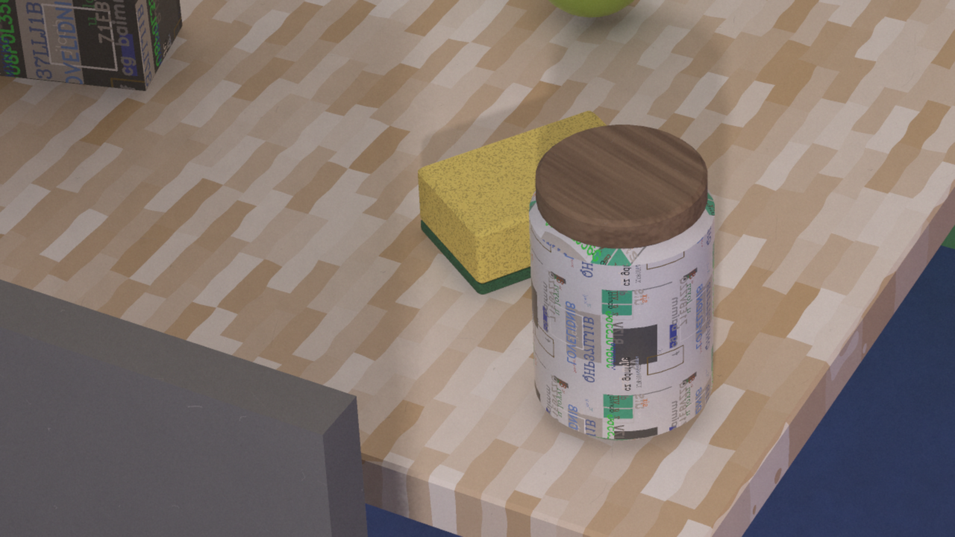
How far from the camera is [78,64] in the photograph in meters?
1.578

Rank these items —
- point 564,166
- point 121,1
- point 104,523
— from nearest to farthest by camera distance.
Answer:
point 104,523, point 564,166, point 121,1

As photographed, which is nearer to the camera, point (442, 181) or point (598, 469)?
point (598, 469)

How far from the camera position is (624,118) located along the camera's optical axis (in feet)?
5.067

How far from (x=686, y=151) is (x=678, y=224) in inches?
1.70

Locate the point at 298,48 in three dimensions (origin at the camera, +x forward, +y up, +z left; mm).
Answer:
(1606, 116, 94)

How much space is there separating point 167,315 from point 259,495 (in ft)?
1.636

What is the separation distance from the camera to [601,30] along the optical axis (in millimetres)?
1609

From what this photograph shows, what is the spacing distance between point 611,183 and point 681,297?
58 mm

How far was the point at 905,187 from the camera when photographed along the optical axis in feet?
4.884

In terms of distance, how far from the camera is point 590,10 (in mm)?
1597

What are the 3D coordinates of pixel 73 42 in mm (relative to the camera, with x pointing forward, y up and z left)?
(1570, 116, 208)

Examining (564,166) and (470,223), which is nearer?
(564,166)

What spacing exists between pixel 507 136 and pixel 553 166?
232 millimetres

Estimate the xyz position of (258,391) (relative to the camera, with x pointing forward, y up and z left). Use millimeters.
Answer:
(927, -37, 66)

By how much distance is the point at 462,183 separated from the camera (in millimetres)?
1442

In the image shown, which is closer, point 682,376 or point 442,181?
point 682,376

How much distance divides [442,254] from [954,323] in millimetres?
1338

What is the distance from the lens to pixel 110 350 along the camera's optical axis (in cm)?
94.5

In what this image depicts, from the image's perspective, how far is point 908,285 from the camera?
1465 mm

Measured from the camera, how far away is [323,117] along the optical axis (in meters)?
1.555

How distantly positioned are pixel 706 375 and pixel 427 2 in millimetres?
369

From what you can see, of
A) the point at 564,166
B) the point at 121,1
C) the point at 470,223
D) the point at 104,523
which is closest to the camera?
the point at 104,523
